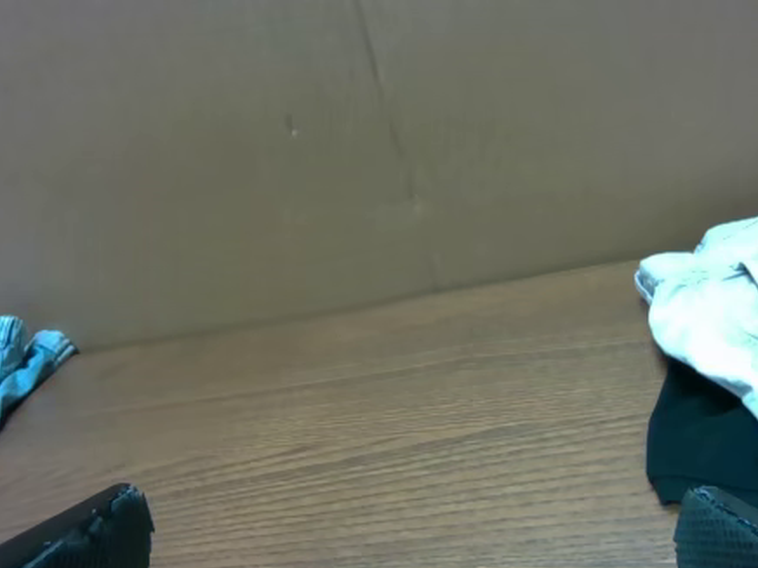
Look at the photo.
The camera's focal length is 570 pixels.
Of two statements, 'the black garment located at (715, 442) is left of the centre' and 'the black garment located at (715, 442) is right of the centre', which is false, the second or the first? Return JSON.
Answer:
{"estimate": "the first"}
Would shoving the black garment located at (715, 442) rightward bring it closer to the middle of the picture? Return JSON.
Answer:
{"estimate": "no"}
